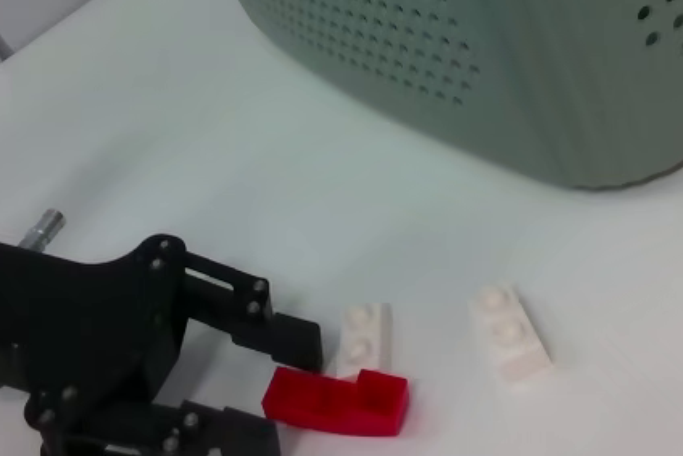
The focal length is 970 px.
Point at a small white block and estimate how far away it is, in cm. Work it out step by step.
Location: (517, 355)
Edges: (483, 290), (528, 376)
Size in pixels = sqrt((528 - 483)^2 + (376 - 290)^2) = 97 px
True size ≈ 3.2 cm
Distance = focal length * true size / size in pixels = 970 * 3.2 / 97 = 32.0 cm
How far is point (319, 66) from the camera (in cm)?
48.3
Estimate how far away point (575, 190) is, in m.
0.36
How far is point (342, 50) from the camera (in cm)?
43.3
